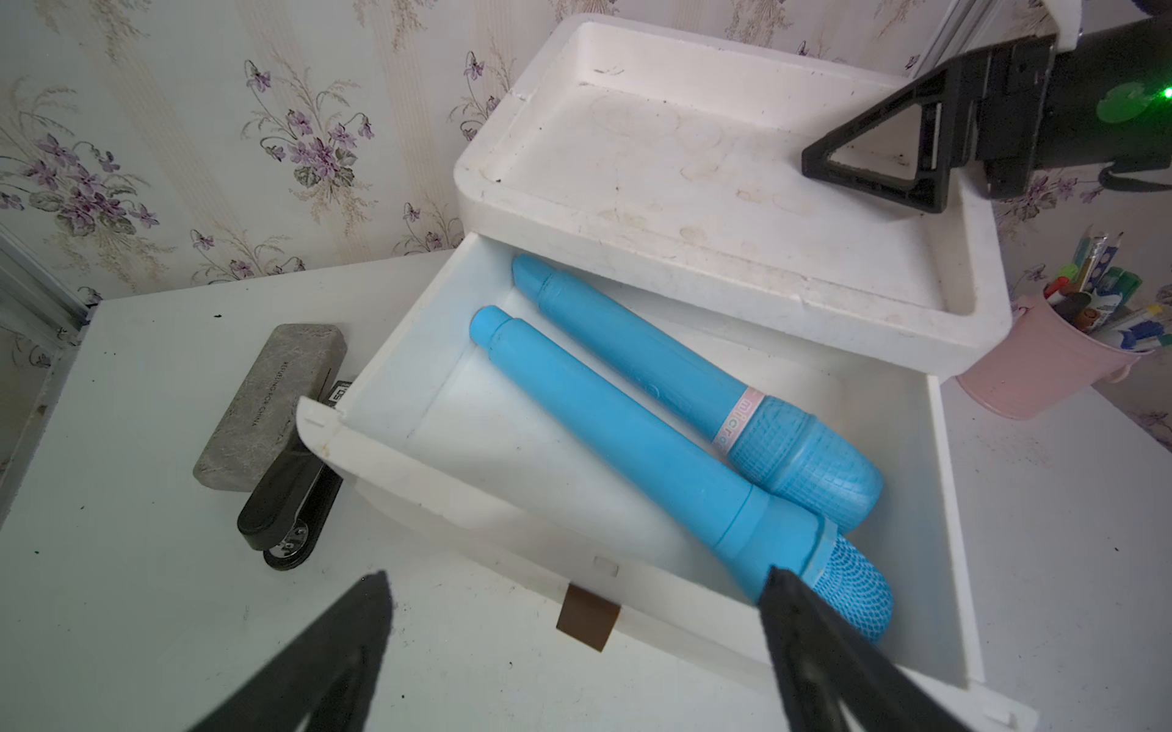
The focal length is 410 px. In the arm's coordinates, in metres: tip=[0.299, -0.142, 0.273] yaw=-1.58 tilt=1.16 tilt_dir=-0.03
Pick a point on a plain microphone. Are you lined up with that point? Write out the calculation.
Plain microphone: at (622, 444)
Where the gripper would land if lowered vertically: (567, 639)
Error right in the picture ≈ 0.025 m
Error up in the picture ≈ 0.075 m
Picture right, in the arm's axes = (cos(yaw), sin(yaw)) = (cos(-1.58), sin(-1.58)) = (-0.009, -1.000)
Picture up, in the arm's axes = (-sin(yaw), cos(yaw)) = (1.000, -0.009)
Move = error right × picture right + error up × picture up = 0.025 × (-0.009, -1.000) + 0.075 × (1.000, -0.009) = (0.075, -0.026) m
Goal = tip + move = (0.299, -0.142) + (0.075, -0.026) = (0.374, -0.168) m
Distance to move = √(0.075² + (-0.026)²) = 0.079 m
Lined up (within 0.02 m)? 0.079 ≥ 0.02, so no
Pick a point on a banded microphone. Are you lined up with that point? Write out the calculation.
Banded microphone: at (666, 368)
Where the gripper would land if lowered vertically: (567, 639)
Error right in the picture ≈ 0.051 m
Error up in the picture ≈ 0.115 m
Picture right, in the arm's axes = (cos(yaw), sin(yaw)) = (cos(-1.58), sin(-1.58)) = (-0.009, -1.000)
Picture up, in the arm's axes = (-sin(yaw), cos(yaw)) = (1.000, -0.009)
Move = error right × picture right + error up × picture up = 0.051 × (-0.009, -1.000) + 0.115 × (1.000, -0.009) = (0.115, -0.052) m
Goal = tip + move = (0.299, -0.142) + (0.115, -0.052) = (0.414, -0.194) m
Distance to move = √(0.115² + (-0.052)²) = 0.126 m
Lined up (within 0.02 m)? 0.126 ≥ 0.02, so no
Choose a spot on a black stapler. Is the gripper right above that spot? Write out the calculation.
Black stapler: at (284, 507)
Where the gripper would land if lowered vertically: (567, 639)
Error right in the picture ≈ -0.204 m
Error up in the picture ≈ 0.092 m
Picture right, in the arm's axes = (cos(yaw), sin(yaw)) = (cos(-1.58), sin(-1.58)) = (-0.009, -1.000)
Picture up, in the arm's axes = (-sin(yaw), cos(yaw)) = (1.000, -0.009)
Move = error right × picture right + error up × picture up = -0.204 × (-0.009, -1.000) + 0.092 × (1.000, -0.009) = (0.094, 0.203) m
Goal = tip + move = (0.299, -0.142) + (0.094, 0.203) = (0.393, 0.061) m
Distance to move = √(0.094² + 0.203²) = 0.224 m
Lined up (within 0.02 m)? 0.224 ≥ 0.02, so no
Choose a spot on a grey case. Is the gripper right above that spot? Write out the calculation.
Grey case: at (273, 406)
Where the gripper would land if lowered vertically: (567, 639)
Error right in the picture ≈ -0.263 m
Error up in the picture ≈ 0.184 m
Picture right, in the arm's axes = (cos(yaw), sin(yaw)) = (cos(-1.58), sin(-1.58)) = (-0.009, -1.000)
Picture up, in the arm's axes = (-sin(yaw), cos(yaw)) = (1.000, -0.009)
Move = error right × picture right + error up × picture up = -0.263 × (-0.009, -1.000) + 0.184 × (1.000, -0.009) = (0.186, 0.261) m
Goal = tip + move = (0.299, -0.142) + (0.186, 0.261) = (0.485, 0.119) m
Distance to move = √(0.186² + 0.261²) = 0.320 m
Lined up (within 0.02 m)? 0.320 ≥ 0.02, so no
